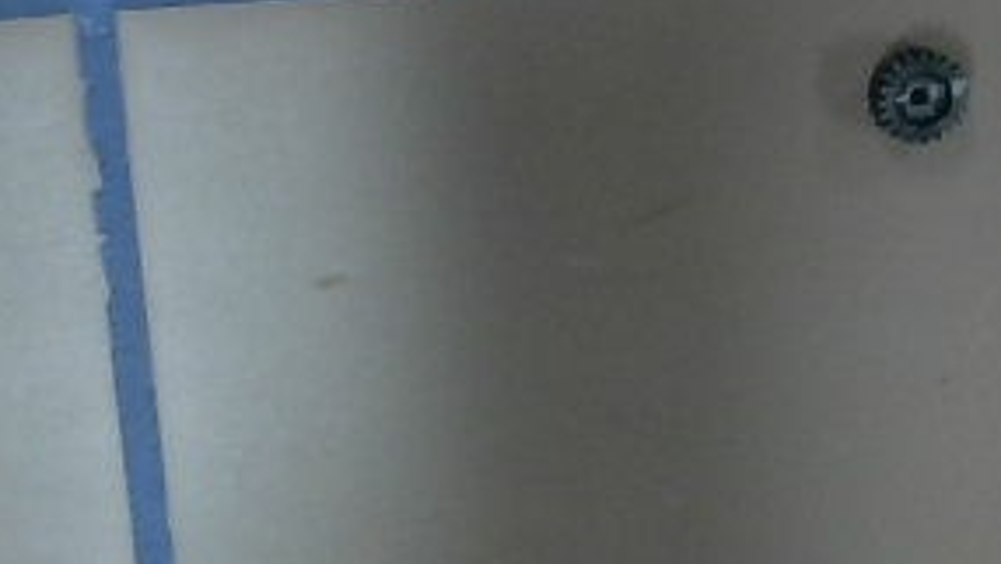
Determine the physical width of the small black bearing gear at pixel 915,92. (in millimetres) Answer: 22 millimetres
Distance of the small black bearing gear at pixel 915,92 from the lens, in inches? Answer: 14.8 inches
